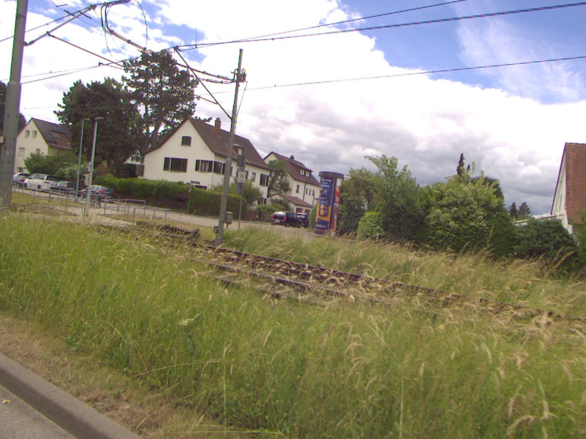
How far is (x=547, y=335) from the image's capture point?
7741 millimetres

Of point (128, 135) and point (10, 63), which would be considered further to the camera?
point (128, 135)

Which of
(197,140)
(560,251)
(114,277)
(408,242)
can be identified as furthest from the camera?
(197,140)

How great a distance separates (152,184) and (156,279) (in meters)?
38.8

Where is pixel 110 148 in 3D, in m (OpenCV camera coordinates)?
(-25.51, -9.68, 63.86)

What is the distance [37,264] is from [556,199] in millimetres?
34483

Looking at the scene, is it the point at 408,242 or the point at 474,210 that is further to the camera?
the point at 408,242

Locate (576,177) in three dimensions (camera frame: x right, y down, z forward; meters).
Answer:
(17.97, -2.61, 25.85)

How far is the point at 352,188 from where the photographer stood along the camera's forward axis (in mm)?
29480

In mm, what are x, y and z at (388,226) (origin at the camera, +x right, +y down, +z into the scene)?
(6040, 398, 26790)

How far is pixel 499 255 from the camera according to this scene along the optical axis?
18.7m

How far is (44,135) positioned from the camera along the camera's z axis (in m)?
69.5

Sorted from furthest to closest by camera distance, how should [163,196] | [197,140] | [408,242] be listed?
[197,140] → [163,196] → [408,242]

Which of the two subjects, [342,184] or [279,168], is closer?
[342,184]

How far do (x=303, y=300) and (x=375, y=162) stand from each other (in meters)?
16.0

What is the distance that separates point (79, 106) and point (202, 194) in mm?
35846

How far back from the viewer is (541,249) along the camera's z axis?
697 inches

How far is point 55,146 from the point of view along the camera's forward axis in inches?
2740

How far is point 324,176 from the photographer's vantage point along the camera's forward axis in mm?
27317

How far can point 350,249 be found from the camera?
1804cm

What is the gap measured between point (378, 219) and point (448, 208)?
3.92 meters

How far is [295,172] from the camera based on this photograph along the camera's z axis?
68134 mm

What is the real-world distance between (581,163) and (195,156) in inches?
1472
